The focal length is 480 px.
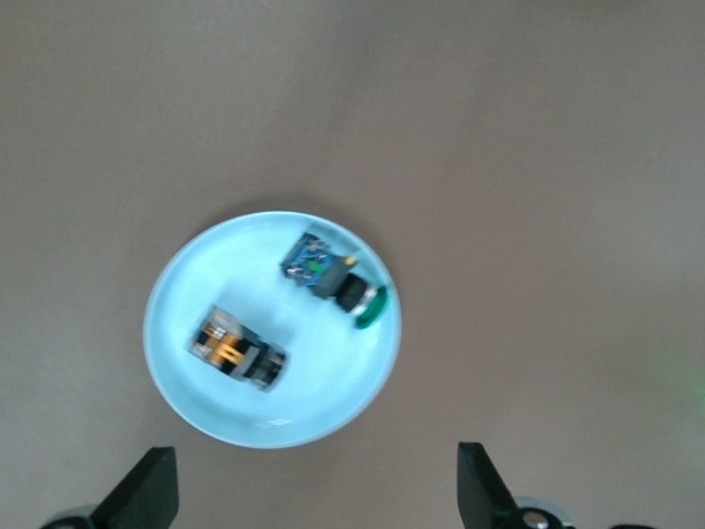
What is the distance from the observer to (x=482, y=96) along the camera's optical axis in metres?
0.368

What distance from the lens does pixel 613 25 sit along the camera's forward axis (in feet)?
1.249

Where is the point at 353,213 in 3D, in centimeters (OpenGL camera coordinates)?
(0.1, 3.9, -36.3)

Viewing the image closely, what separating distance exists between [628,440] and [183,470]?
0.435 m

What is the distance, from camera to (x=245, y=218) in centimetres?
32.5

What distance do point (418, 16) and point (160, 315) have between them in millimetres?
283

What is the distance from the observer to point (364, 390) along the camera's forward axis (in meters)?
0.382

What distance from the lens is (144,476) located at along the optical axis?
126 millimetres

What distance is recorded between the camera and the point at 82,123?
307mm

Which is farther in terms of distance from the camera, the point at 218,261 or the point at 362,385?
the point at 362,385

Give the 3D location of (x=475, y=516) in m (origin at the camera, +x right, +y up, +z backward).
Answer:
(0.033, -0.068, -0.126)

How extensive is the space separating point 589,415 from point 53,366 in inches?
18.58

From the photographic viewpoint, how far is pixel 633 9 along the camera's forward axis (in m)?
0.382

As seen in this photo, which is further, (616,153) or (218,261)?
(616,153)

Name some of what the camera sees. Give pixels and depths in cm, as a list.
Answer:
- green switch [335, 279]: 33.8 cm
- blue plate [309, 423]: 38.3 cm
- orange switch [238, 353]: 32.5 cm

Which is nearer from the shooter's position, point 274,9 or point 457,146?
point 274,9

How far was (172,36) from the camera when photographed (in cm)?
30.9

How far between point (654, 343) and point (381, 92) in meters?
0.361
